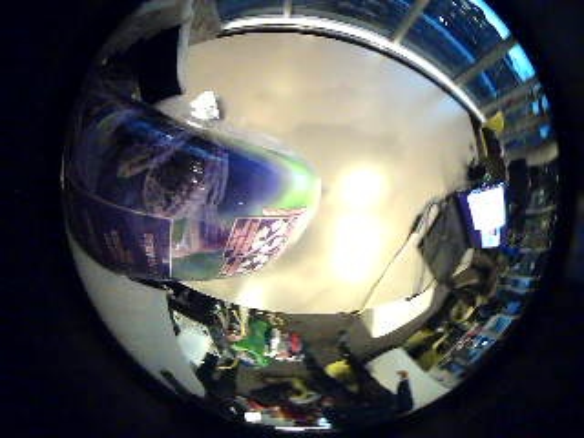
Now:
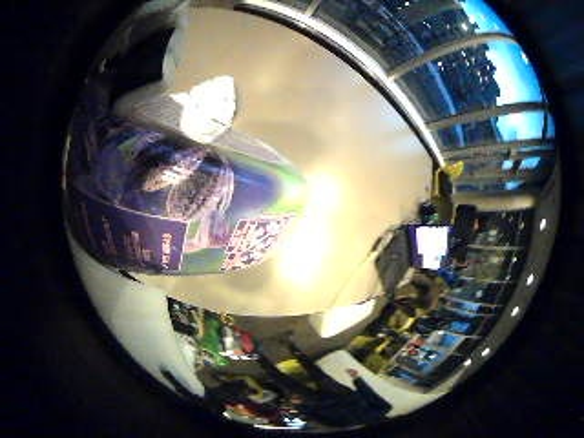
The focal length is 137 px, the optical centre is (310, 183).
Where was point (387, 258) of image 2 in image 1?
[435, 240]
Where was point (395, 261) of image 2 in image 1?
[446, 243]
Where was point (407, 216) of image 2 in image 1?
[454, 183]
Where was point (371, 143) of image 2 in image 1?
[378, 101]
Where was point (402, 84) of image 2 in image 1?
[413, 47]
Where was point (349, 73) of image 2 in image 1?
[330, 44]
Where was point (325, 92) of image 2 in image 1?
[306, 67]
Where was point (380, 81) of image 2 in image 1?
[389, 50]
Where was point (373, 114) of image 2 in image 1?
[371, 71]
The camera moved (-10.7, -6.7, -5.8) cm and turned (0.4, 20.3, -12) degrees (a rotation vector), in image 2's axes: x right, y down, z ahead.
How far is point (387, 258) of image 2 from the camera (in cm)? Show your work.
Match in image 1: (435, 240)
Lens distortion: too large to triangulate
Estimated depth ≈ 49.8 cm
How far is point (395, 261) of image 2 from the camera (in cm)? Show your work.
Match in image 1: (446, 243)
Lens distortion: too large to triangulate
Estimated depth ≈ 52.9 cm
